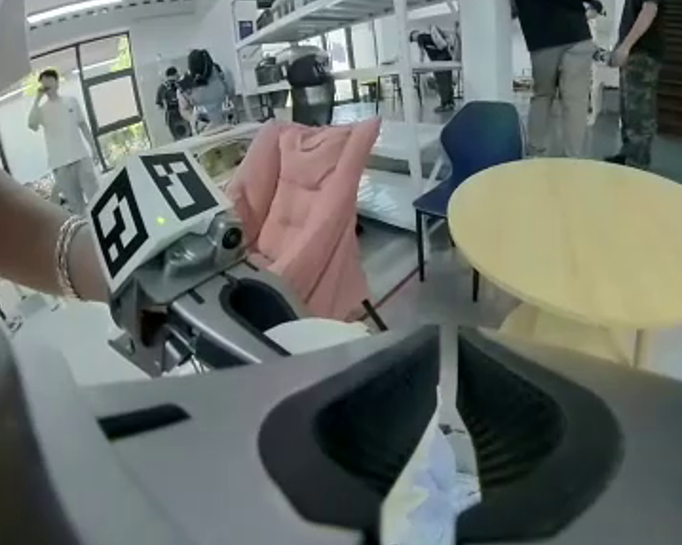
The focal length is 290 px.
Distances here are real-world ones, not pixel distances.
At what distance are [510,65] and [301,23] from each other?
1483mm

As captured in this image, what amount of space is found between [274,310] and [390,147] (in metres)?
1.38

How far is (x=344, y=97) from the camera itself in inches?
267.82

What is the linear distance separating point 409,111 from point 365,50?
7.16m

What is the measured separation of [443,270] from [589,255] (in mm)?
1150

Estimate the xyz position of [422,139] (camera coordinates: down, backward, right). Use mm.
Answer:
(-718, -1409, 417)

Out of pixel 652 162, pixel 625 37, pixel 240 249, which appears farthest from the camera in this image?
pixel 652 162

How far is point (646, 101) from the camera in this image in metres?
0.77

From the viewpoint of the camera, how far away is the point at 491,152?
112.4 centimetres

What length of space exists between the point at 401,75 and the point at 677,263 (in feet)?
4.05

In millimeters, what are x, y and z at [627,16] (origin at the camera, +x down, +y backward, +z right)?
(-1349, -598, 1476)

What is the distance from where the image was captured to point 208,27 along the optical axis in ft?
12.95

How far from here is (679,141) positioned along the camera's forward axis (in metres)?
1.25

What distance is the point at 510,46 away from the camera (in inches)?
40.96

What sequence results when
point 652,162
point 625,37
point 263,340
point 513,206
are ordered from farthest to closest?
point 652,162, point 625,37, point 513,206, point 263,340

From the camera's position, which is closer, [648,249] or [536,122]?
[648,249]

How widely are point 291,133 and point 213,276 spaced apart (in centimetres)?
96.5

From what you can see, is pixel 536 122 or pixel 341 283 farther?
pixel 536 122

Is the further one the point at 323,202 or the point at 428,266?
the point at 428,266

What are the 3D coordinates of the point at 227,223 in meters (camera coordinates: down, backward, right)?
(-0.033, -0.225, -0.087)

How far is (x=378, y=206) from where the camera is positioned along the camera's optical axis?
1.86 m

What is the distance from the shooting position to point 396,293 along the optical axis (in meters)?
1.43

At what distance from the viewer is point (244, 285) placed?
243mm
